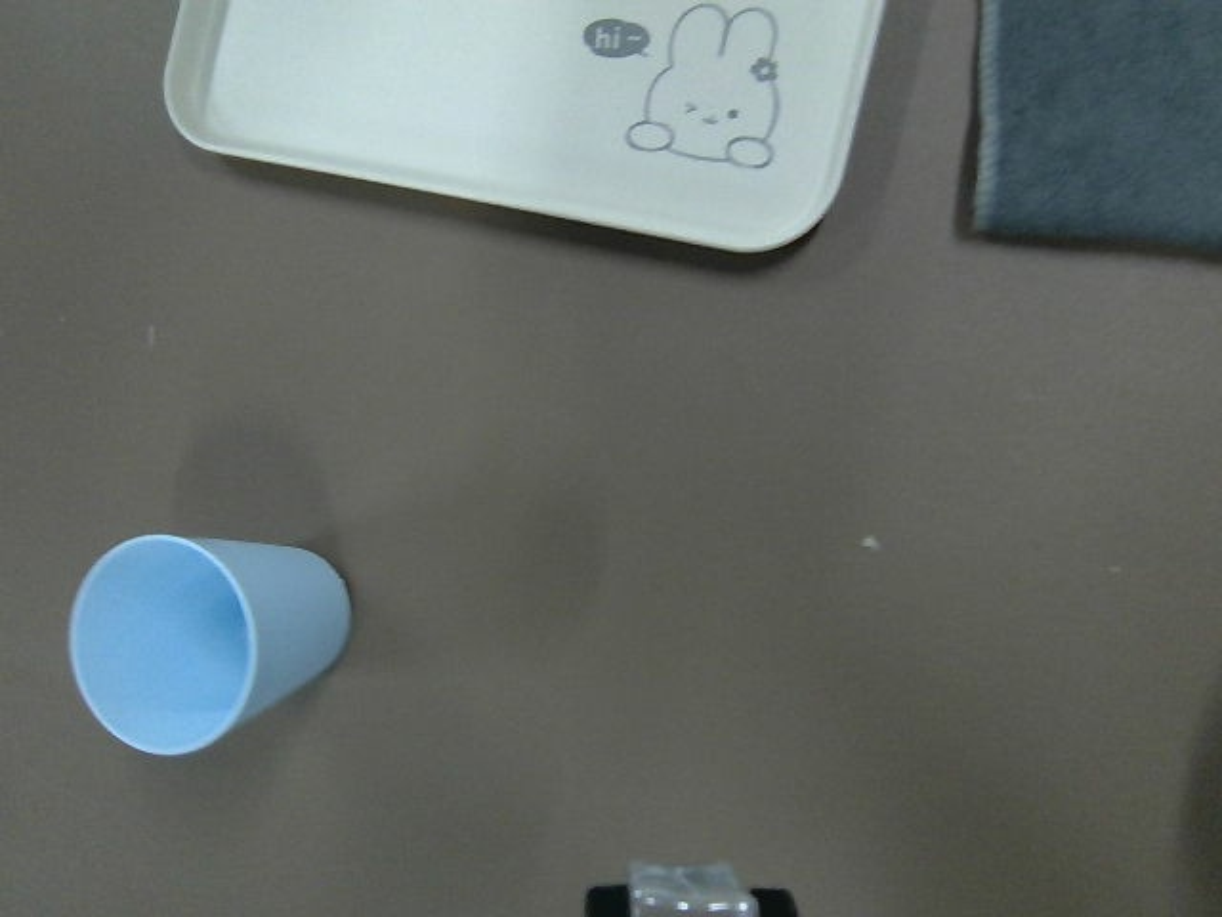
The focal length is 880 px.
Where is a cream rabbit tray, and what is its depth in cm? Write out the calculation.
Location: (676, 119)
Edges: (178, 126), (852, 126)
Size in pixels = 852 - 178 = 674 px
Real size: about 29.7 cm
Distance = focal length * real size / size in pixels = 880 * 29.7 / 674 = 38.8 cm
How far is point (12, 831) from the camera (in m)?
0.420
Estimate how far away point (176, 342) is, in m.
0.409
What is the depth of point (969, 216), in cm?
33.0
